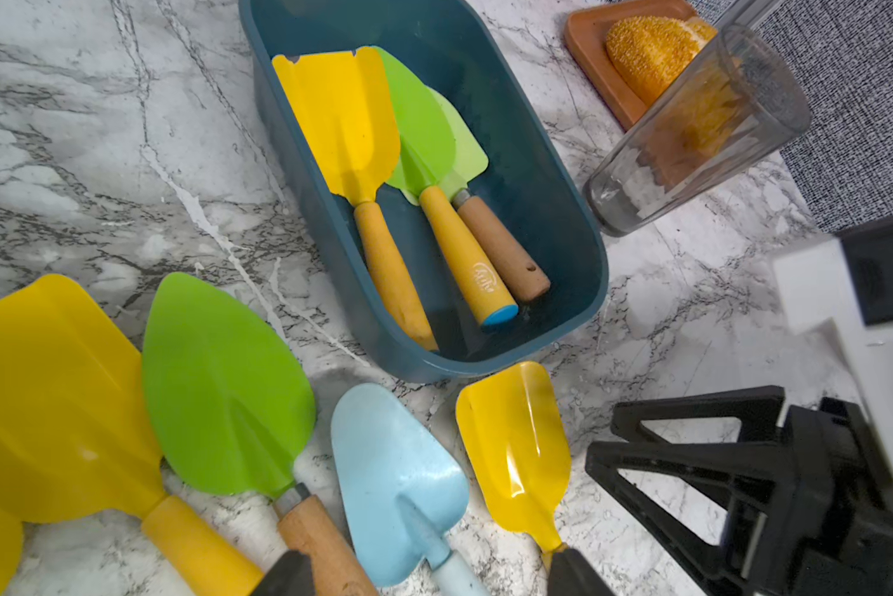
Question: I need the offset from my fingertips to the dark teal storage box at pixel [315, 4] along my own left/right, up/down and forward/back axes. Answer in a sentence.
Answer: I'd say 2.5 inches to the left, 5.3 inches up and 9.7 inches forward.

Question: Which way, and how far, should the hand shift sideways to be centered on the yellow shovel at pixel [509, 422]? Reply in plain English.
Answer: For the yellow shovel at pixel [509, 422]: 2.0 inches to the right.

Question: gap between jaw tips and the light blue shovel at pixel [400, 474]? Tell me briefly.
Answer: 5.3 inches.

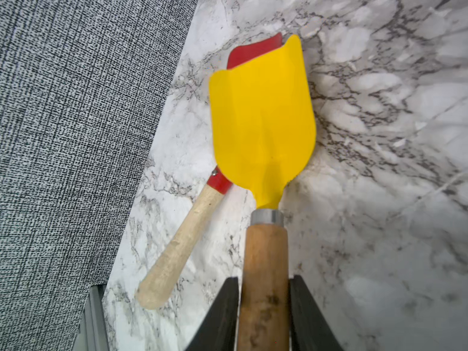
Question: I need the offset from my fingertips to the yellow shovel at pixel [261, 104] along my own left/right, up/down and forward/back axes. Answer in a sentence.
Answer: I'd say 0.1 inches to the left, 2.7 inches up and 2.5 inches forward.

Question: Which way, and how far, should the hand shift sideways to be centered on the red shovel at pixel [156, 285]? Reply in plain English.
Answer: For the red shovel at pixel [156, 285]: 3.0 inches to the left.

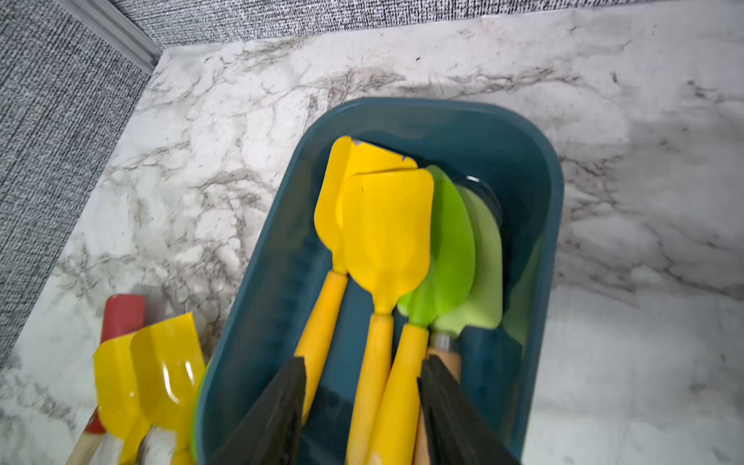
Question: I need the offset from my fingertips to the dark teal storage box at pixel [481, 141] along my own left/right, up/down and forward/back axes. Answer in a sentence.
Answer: I'd say 3.0 inches to the right, 2.3 inches up and 4.3 inches forward.

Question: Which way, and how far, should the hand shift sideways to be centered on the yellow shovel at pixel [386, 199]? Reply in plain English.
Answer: For the yellow shovel at pixel [386, 199]: 0.6 inches to the right.

